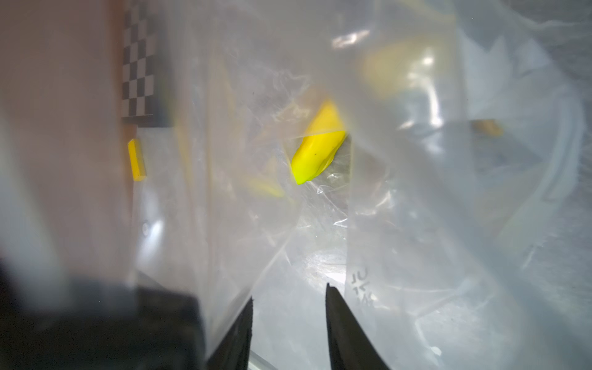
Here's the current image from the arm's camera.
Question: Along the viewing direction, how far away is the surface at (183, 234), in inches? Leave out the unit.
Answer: 16.4

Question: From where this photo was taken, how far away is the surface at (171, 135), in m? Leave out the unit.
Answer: 0.436

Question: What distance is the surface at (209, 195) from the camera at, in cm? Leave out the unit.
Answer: 37.7

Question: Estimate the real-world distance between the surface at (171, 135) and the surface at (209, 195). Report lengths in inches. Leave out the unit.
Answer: 6.4

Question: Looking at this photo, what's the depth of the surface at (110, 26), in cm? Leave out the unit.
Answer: 49.8

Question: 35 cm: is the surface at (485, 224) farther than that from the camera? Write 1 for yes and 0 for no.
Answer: 0

